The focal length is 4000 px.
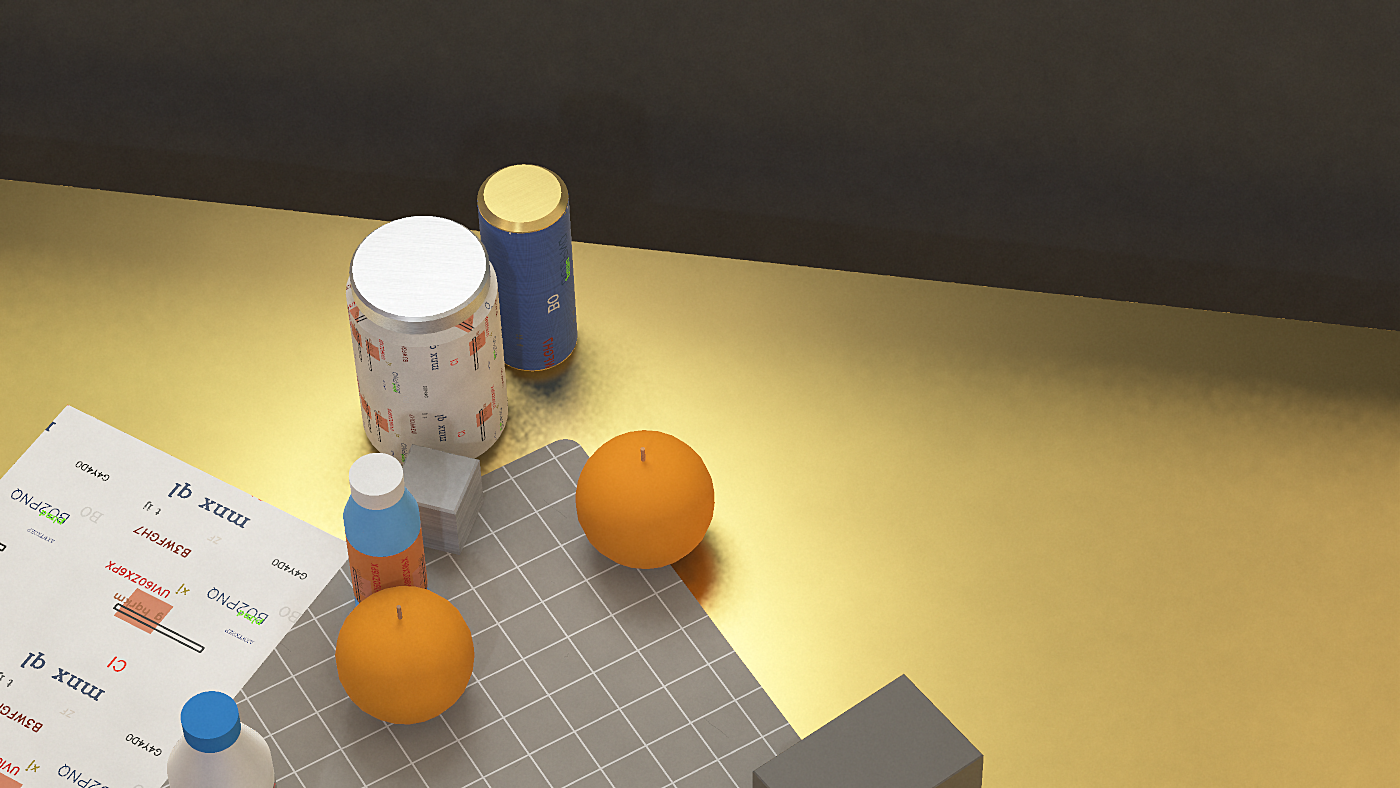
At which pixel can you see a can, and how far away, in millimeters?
(530,263), 2324 millimeters

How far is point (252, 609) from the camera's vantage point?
90.42 inches

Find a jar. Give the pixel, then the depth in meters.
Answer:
(427,338), 2.265 meters

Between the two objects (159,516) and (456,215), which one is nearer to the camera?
(159,516)

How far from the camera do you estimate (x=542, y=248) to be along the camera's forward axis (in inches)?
91.24

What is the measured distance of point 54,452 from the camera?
237.2 centimetres

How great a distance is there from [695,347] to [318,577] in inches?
10.88

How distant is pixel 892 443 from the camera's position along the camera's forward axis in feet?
7.76

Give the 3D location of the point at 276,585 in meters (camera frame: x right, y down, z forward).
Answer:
(-0.244, 0.110, 2.307)

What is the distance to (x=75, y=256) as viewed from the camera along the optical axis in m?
2.47

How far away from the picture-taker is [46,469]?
7.756 ft

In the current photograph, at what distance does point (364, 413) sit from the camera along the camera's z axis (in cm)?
235.1

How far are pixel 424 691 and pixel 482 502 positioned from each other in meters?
0.17

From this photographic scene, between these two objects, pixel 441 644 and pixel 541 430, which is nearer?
pixel 441 644

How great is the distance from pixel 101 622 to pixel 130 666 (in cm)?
3.7

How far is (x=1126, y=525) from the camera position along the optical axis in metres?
2.33

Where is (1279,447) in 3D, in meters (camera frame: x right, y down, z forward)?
(0.342, 0.032, 2.359)

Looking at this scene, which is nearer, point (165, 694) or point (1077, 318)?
point (165, 694)

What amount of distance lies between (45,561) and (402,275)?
0.891 feet
